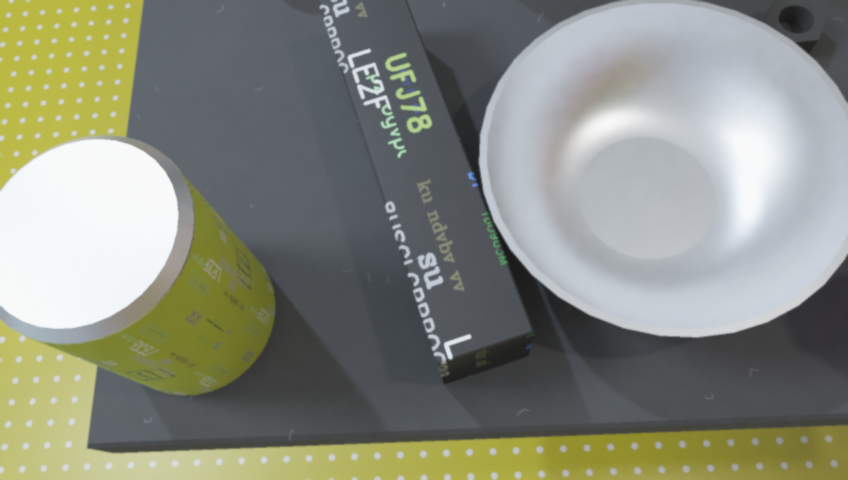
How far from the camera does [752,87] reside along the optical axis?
0.339 m

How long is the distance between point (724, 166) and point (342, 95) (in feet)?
0.620

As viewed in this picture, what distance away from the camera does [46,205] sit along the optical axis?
0.817 ft

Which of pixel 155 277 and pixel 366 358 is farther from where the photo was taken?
pixel 366 358

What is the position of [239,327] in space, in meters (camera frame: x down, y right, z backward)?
(0.035, -0.074, -0.301)

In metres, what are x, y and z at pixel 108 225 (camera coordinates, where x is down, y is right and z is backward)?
(-0.005, -0.103, -0.245)

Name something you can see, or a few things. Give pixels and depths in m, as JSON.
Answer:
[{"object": "box", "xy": [428, 190], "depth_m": 0.311}, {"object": "bowl", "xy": [670, 167], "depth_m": 0.351}]

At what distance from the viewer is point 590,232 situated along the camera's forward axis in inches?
13.48

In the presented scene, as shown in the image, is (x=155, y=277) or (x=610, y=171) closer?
(x=155, y=277)

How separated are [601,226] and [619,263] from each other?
0.019 meters

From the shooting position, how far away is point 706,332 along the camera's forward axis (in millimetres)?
279

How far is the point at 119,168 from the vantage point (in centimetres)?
25.2

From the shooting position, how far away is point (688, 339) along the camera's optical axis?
0.326m

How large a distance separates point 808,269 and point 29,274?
28.3 cm

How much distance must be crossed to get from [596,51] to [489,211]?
0.089m

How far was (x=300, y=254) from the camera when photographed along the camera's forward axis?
1.163 ft

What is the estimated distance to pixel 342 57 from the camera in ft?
1.108

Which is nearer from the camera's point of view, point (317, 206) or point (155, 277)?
point (155, 277)
